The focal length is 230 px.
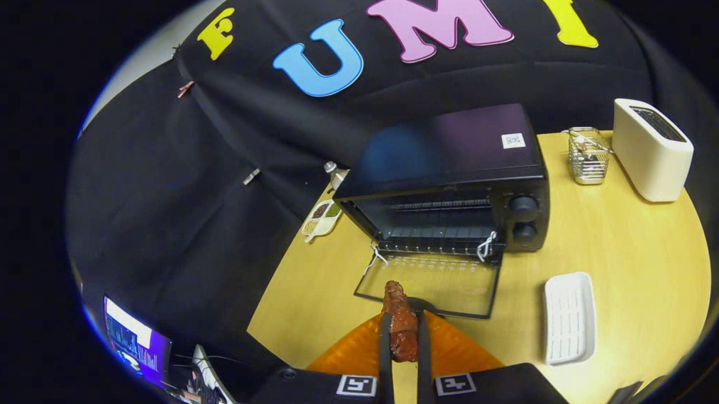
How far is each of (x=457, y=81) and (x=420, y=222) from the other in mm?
504

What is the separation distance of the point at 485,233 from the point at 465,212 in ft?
0.250

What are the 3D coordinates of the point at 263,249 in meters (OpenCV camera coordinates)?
(-0.503, 0.266, 1.108)

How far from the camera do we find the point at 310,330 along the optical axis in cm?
45.6

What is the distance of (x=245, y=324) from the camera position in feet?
2.997

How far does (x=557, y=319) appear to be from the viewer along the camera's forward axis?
192 millimetres

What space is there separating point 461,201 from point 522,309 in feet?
0.885

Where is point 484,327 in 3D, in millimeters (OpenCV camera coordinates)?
(186, 224, 271)

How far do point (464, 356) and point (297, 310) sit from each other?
55.7 cm

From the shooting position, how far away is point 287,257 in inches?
28.70

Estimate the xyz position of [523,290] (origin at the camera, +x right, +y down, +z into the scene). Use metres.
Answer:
(0.255, 0.159, 0.275)

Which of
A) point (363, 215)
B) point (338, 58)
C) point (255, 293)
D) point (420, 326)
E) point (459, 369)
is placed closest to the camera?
point (459, 369)

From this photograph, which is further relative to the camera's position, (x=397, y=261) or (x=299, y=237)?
(x=299, y=237)

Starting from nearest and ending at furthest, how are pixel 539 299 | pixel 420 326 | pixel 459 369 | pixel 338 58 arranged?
1. pixel 459 369
2. pixel 420 326
3. pixel 539 299
4. pixel 338 58

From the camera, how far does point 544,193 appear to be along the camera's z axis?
0.717 feet

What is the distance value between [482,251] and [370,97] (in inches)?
25.84

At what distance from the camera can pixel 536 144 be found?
9.45 inches

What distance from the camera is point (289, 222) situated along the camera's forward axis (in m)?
1.238

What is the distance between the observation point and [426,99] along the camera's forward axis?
659 mm

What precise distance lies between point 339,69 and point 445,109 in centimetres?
38.7

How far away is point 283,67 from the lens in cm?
70.0

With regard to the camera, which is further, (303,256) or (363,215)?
(303,256)

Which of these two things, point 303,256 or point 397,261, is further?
point 303,256
